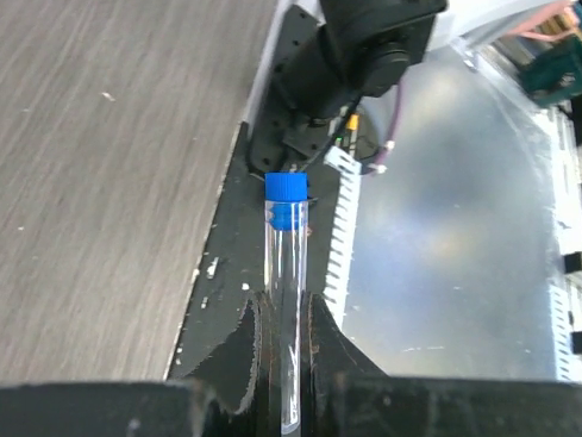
Q1. How far is the spot at column 205, row 330 located from the spot at column 204, row 69?
1. 0.090 m
2. 0.209 m
3. 0.059 m
4. 0.137 m
A1. 2. 0.209 m

Q2. Is the spot at column 333, row 125 farther from the camera than the spot at column 135, row 131, or is it the other way around?
1. the spot at column 333, row 125
2. the spot at column 135, row 131
A2. 1. the spot at column 333, row 125

Q3. What's nearer the camera in this picture, the spot at column 205, row 330 or the spot at column 204, row 69?
1. the spot at column 204, row 69
2. the spot at column 205, row 330
A3. 2. the spot at column 205, row 330

Q4. Of the two, the spot at column 150, row 242 and the spot at column 482, row 293, which one is farther back?
1. the spot at column 482, row 293
2. the spot at column 150, row 242
A4. 1. the spot at column 482, row 293

Q5. Depth estimate for the spot at column 169, row 250, please.
1. 0.657 m
2. 0.150 m
3. 1.374 m
4. 0.314 m
A5. 4. 0.314 m

Q6. Say how far the spot at column 333, row 125 is from the spot at column 135, row 131.
1. 0.126 m
2. 0.196 m
3. 0.052 m
4. 0.081 m
A6. 2. 0.196 m

Q7. Using depth, how far is the spot at column 482, row 293 from the spot at column 169, row 250?
1. 0.093 m
2. 0.357 m
3. 0.182 m
A7. 2. 0.357 m

